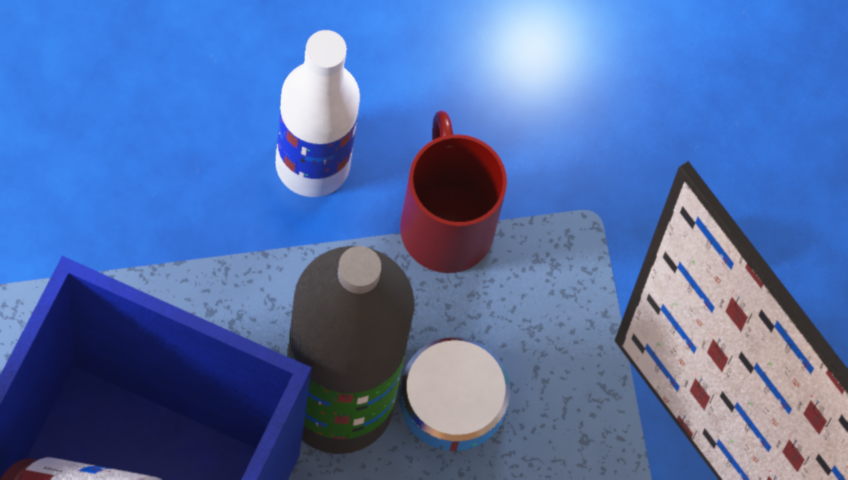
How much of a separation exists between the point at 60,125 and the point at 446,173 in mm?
313

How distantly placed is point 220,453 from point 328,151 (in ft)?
0.819

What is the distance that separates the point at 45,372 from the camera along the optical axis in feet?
9.078

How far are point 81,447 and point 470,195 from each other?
37.4cm

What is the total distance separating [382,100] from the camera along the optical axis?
9.782 ft

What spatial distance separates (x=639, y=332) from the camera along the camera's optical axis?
9.034ft

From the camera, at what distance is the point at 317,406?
2777mm

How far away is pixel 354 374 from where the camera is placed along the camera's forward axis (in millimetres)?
2689

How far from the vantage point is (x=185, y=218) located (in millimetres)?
2934

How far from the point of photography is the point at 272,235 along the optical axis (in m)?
2.934

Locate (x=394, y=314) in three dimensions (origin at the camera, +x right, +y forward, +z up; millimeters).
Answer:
(-21, 2649, -54)

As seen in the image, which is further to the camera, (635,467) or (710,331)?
(635,467)

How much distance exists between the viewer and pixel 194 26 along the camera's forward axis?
2.992 m

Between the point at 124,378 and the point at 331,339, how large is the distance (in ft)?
0.872

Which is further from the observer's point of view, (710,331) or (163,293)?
(163,293)

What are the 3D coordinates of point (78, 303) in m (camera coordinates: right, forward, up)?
(-0.256, 2.734, -0.047)

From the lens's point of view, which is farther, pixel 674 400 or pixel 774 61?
pixel 774 61
